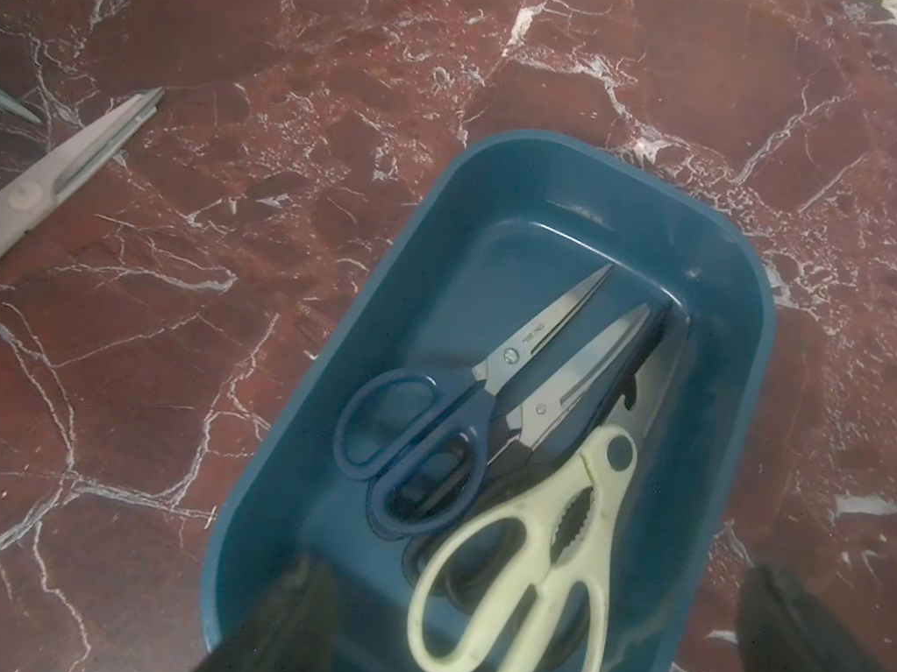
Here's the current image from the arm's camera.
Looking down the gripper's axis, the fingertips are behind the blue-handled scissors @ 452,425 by 14.5 centimetres.
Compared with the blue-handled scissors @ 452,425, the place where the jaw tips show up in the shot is lower.
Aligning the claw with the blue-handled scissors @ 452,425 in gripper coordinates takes 3.9 centimetres to the left and 9.5 centimetres down.
